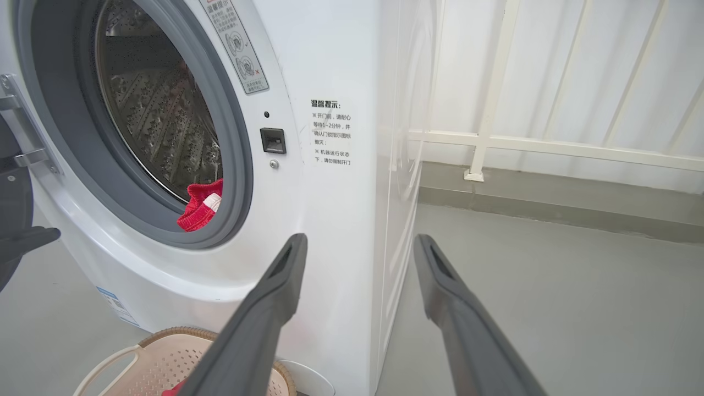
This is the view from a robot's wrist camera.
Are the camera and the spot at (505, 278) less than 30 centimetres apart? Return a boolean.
False
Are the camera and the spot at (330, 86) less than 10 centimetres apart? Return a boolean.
False
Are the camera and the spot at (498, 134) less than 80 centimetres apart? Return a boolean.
False
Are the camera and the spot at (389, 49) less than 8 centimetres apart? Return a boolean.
False
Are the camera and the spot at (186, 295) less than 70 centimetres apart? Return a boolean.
True
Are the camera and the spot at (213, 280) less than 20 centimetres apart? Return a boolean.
False
